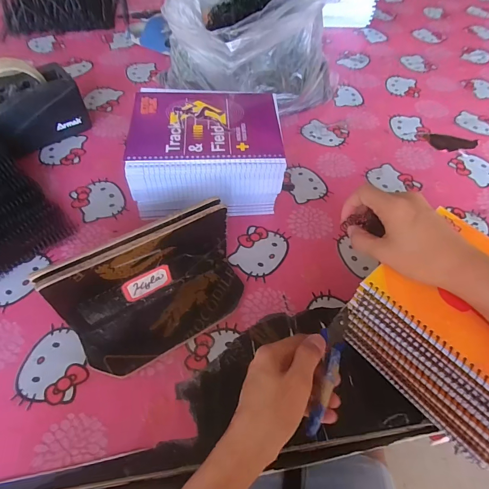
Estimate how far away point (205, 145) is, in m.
0.438
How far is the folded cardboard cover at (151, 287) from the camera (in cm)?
37.4
